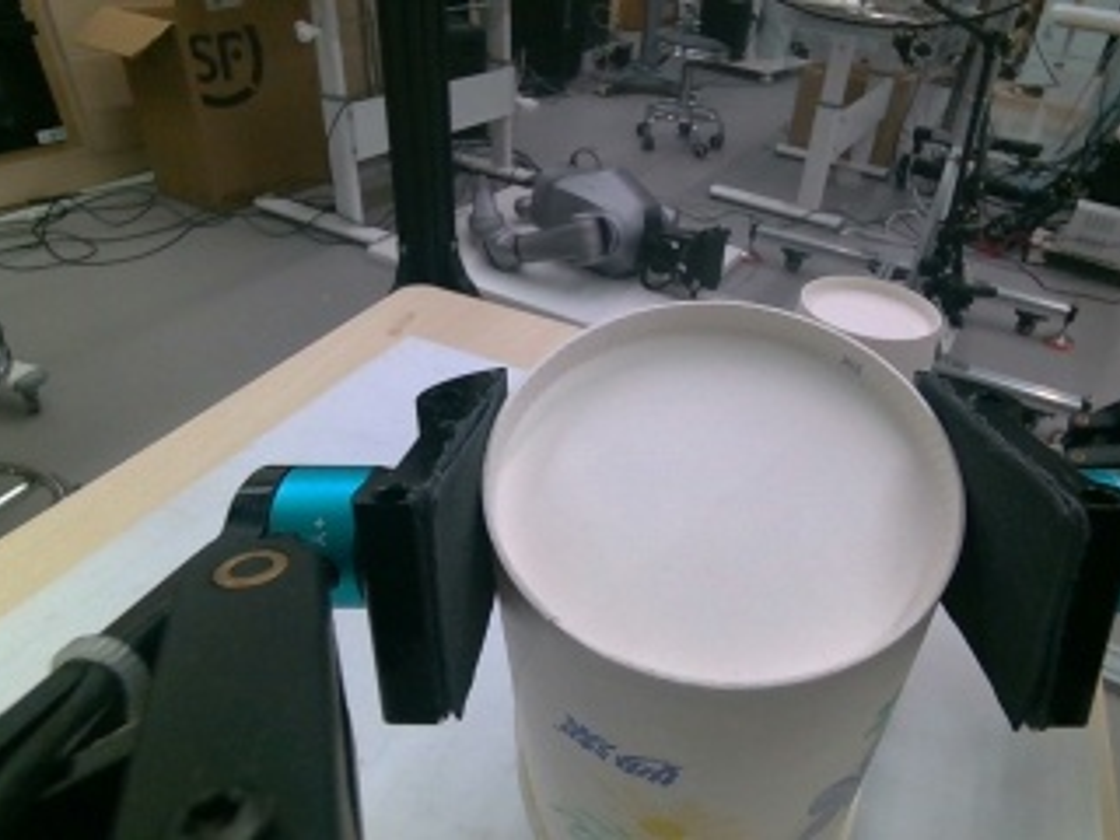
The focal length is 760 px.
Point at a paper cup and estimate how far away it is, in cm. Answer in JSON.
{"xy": [866, 306], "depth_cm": 28.5}
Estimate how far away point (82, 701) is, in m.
0.063
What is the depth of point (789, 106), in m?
3.968
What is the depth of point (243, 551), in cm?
7.1
